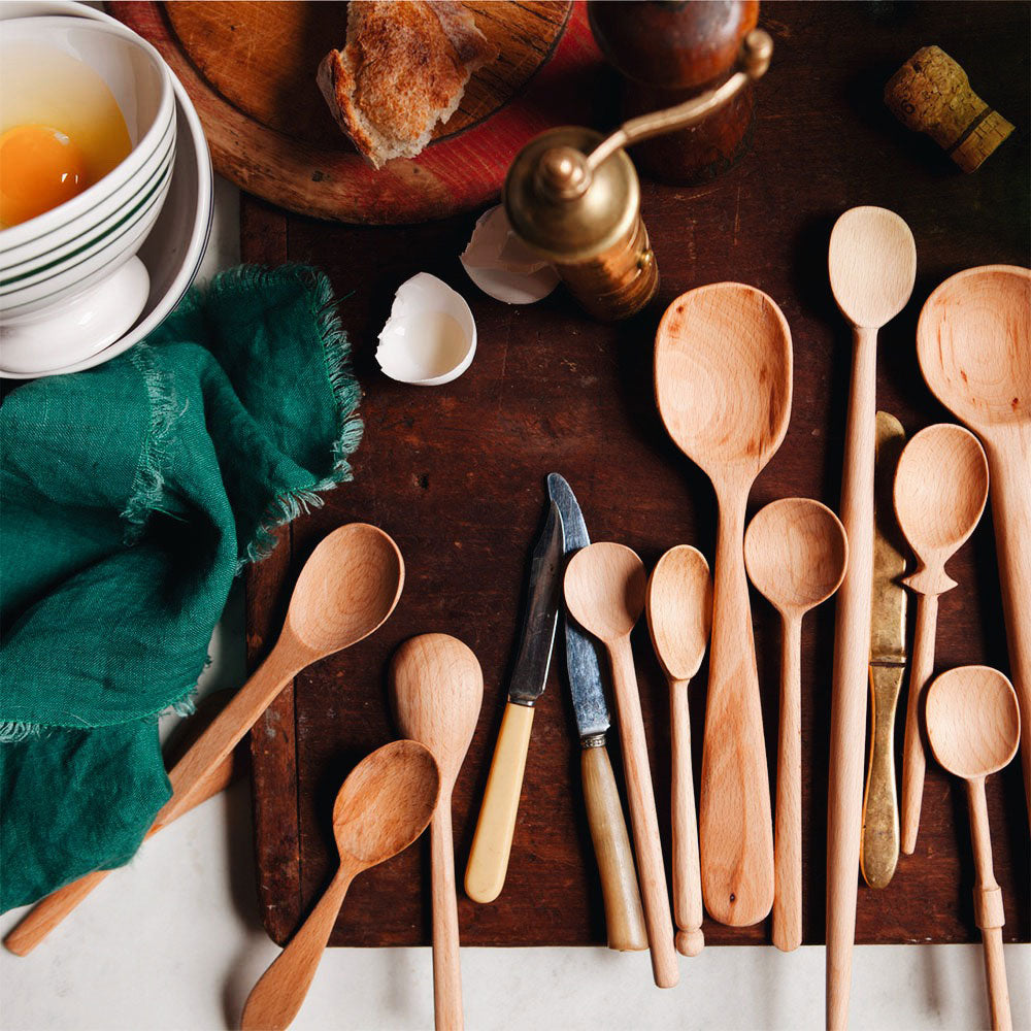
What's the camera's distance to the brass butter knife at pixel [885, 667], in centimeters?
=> 57.0
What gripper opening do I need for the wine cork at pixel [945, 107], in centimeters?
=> 2.9
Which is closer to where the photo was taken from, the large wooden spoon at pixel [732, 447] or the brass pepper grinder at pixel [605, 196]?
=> brass pepper grinder
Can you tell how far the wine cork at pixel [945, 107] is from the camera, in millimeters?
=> 561
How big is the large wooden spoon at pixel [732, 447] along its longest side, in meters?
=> 0.266
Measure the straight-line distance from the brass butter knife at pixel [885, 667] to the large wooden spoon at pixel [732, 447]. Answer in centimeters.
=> 11.0
